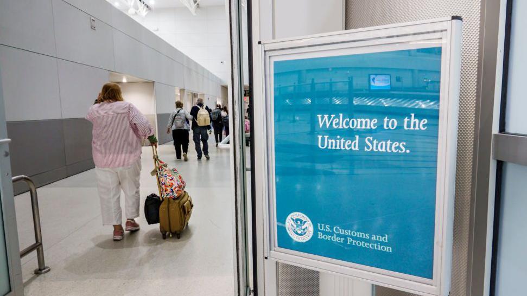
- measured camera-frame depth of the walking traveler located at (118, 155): 444.2 centimeters
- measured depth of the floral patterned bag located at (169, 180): 451.6 centimeters
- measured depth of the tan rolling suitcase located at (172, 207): 451.4 centimeters
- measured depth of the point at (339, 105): 227.9 centimeters
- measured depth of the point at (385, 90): 218.9 centimeters
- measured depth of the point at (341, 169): 230.8 centimeters
